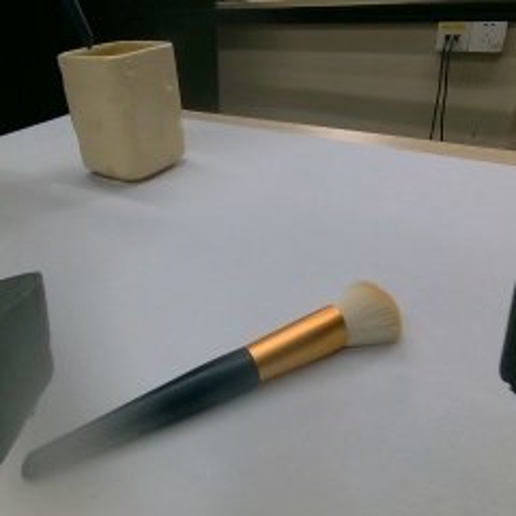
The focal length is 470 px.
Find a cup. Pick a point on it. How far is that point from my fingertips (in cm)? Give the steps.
Where the fingertips would meet: pixel (267, 284), depth ≈ 11.2 cm
Cup: pixel (119, 76), depth ≈ 37.2 cm
Ahead = object depth - fingertip depth = 37.2 - 11.2 = 26.0 cm
Right of the fingertips ≈ -9.8 cm
Down from the fingertips ≈ -15.1 cm
Straight-line distance = √(ahead² + right² + down²) = √(26.0² + (-9.8)² + (-15.1)²) = 31.6 cm
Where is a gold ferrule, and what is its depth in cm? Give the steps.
Location: (310, 338)
Edge pixels: (256, 363), (344, 323)
Size in pixels = √((344 - 256)² + (363 - 323)²) = 97 px
True size ≈ 4.5 cm
Depth = focal length · true size / size in pixels = 470 · 4.5 / 97 = 21.8 cm
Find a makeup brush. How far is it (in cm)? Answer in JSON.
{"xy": [360, 321], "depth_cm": 21.2}
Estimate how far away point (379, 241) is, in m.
0.301
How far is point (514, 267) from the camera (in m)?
0.264
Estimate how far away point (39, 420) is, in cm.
19.8
